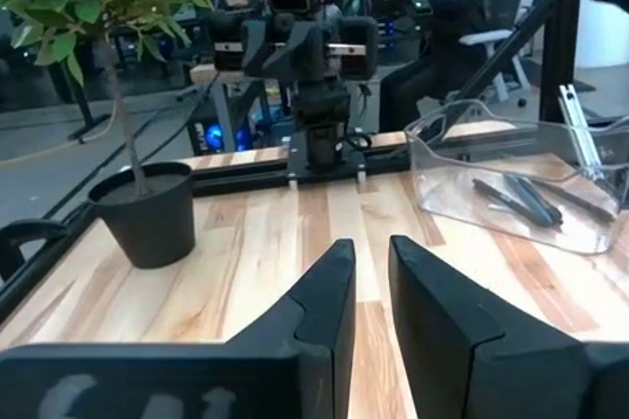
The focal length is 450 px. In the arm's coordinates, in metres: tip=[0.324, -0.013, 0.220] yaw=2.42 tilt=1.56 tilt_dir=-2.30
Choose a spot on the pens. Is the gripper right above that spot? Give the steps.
Pens: pixel (535, 204)
Spot straight below the gripper: below the picture
Offset right in the picture ≈ 0.196 m
Offset up in the picture ≈ 0.339 m
Picture right, in the arm's axes = (cos(yaw), sin(yaw)) = (cos(2.42), sin(2.42)) = (-0.751, 0.661)
Picture up, in the arm's axes = (-sin(yaw), cos(yaw)) = (-0.661, -0.751)
Move = offset right * picture right + offset up * picture up = 0.196 * (-0.751, 0.661) + 0.339 * (-0.661, -0.751) = (-0.371, -0.125) m
Goal = tip + move = (0.324, -0.013) + (-0.371, -0.125) = (-0.047, -0.138) m
Length of the move = sqrt((-0.371)^2 + (-0.125)^2) = 0.391 m
Lined up (within 0.02 m)? 0.391 >= 0.02, so no
